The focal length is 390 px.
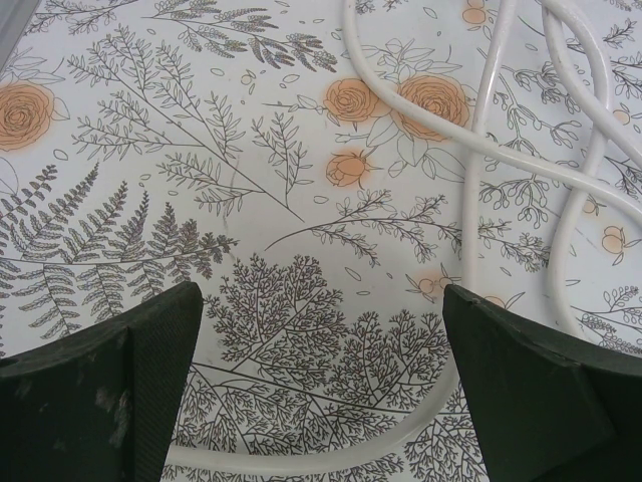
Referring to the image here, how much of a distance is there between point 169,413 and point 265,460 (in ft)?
0.194

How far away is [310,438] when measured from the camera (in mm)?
161

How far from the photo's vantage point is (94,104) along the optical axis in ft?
0.677

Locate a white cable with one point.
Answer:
(482, 141)

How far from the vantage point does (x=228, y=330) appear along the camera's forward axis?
17.4 cm

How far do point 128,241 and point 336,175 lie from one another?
10.4cm

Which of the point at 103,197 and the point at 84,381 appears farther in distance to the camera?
the point at 103,197

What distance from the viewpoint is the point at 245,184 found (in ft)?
0.632

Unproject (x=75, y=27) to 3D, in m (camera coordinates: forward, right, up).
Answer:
(0.221, -0.137, 0.122)

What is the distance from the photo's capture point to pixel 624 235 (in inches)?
7.19

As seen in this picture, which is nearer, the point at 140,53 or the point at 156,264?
the point at 156,264

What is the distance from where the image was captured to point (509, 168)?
19.3cm

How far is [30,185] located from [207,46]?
117 mm

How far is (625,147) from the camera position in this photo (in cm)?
19.4

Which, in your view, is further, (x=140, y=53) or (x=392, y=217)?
(x=140, y=53)

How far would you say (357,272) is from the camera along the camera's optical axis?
18.0 cm

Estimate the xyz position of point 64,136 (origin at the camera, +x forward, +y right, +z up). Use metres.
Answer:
(0.202, -0.131, 0.055)

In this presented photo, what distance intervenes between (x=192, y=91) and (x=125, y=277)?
10.2cm
